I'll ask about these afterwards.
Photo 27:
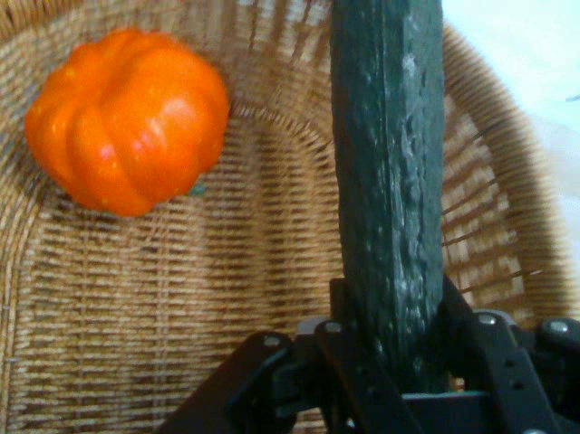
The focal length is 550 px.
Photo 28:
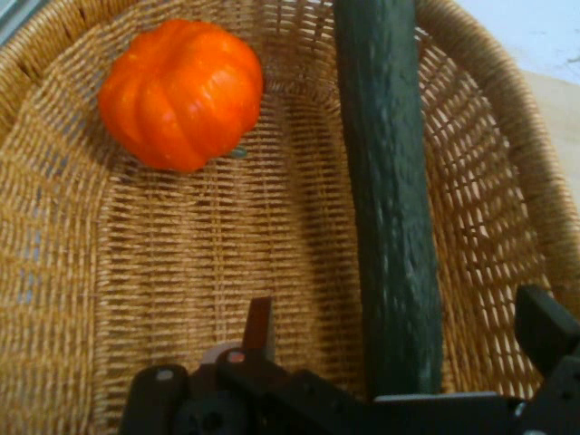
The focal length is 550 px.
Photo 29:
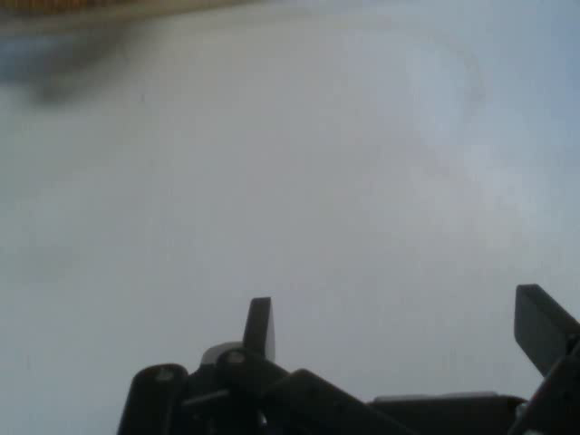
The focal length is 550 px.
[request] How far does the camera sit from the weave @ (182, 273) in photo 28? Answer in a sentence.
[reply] The camera sees the weave @ (182, 273) in photo 28 at a depth of 283 millimeters.
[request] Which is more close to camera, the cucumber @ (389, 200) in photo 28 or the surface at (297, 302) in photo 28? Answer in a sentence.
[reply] In the depth comparison of the cucumber @ (389, 200) in photo 28 and the surface at (297, 302) in photo 28, the closer one is the cucumber @ (389, 200) in photo 28.
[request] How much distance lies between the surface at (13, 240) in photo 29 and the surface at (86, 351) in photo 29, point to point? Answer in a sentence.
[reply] Going straight from the surface at (13, 240) in photo 29 to the surface at (86, 351) in photo 29 covers 89 millimeters.
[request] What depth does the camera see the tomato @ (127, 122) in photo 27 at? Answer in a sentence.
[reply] The distance from the camera to the tomato @ (127, 122) in photo 27 is 208 millimeters.
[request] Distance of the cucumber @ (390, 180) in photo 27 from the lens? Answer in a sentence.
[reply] The z-distance from the camera to the cucumber @ (390, 180) in photo 27 is 144 millimeters.
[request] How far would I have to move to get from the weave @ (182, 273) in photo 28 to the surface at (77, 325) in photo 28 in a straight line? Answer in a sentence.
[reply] The weave @ (182, 273) in photo 28 and the surface at (77, 325) in photo 28 sit about 55 millimeters from each other.
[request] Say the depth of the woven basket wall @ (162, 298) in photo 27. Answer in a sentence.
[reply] The woven basket wall @ (162, 298) in photo 27 is at a depth of 249 millimeters.
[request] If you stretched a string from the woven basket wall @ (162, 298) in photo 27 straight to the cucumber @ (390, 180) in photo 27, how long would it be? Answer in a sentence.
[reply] Between the woven basket wall @ (162, 298) in photo 27 and the cucumber @ (390, 180) in photo 27, the distance is 143 millimeters.
